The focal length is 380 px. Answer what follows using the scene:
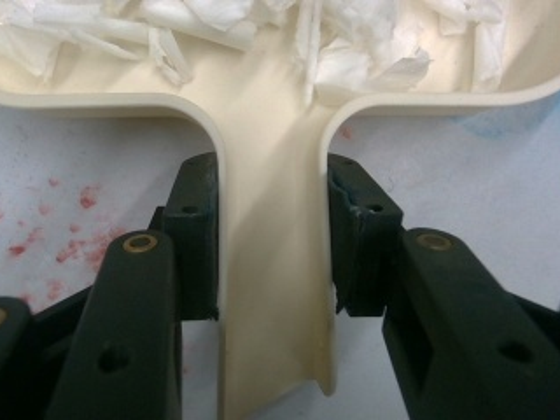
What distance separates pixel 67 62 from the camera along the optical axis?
3.72 inches

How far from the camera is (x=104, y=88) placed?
0.097m

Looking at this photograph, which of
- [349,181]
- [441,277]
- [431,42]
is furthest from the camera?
[431,42]

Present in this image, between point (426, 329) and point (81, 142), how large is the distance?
0.320 ft

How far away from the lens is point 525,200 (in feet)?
0.403

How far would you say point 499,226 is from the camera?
0.122 meters

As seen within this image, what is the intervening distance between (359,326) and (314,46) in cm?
8.0

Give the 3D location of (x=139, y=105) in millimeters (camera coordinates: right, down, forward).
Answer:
(-33, -25, 86)

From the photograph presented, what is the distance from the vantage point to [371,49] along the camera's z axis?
0.104 metres

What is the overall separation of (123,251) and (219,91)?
53 mm

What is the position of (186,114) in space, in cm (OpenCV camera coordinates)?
(-2.3, -2.3, 9.1)

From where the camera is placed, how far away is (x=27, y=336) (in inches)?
2.09

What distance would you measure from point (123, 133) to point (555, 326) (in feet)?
0.350

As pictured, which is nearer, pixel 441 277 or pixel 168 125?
pixel 441 277

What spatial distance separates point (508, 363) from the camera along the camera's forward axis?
0.052 m

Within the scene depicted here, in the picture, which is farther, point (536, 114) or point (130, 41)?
point (536, 114)

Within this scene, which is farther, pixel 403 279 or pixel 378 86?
pixel 378 86

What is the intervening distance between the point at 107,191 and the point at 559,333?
106mm

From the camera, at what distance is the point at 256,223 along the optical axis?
0.333ft

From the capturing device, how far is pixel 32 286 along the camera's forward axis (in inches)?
4.01

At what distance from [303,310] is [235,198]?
3.5 cm

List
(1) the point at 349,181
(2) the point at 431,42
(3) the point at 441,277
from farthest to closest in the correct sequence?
(2) the point at 431,42 → (1) the point at 349,181 → (3) the point at 441,277

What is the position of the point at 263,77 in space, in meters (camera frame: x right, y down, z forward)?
(-0.005, -0.036, 0.102)
